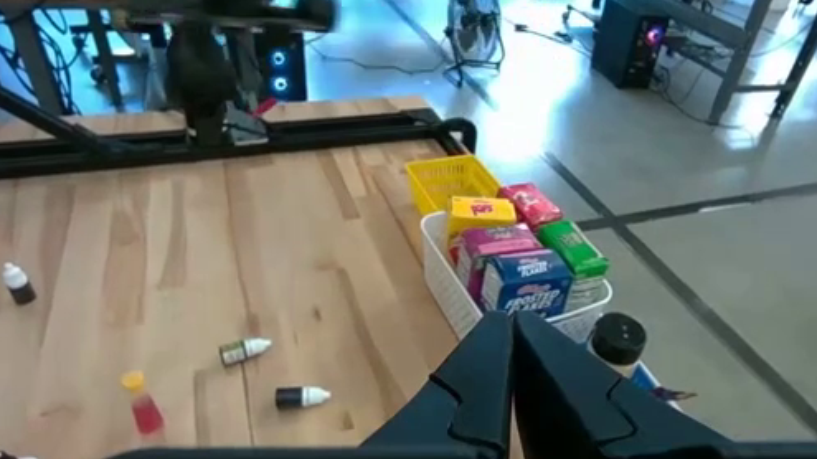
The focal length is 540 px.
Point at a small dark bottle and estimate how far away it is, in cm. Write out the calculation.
Position in the image: (17, 283)
Edge pixels: (7, 262), (27, 302)
Span in the image = sqrt((27 - 7)**2 + (302 - 262)**2) = 45 px
Physical span ~ 4.4 cm
Depth = focal length * physical span / span in the image = 540 * 4.4 / 45 = 52.8 cm
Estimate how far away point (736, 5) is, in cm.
326.4
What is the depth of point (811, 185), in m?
2.784
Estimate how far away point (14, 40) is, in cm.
148.7
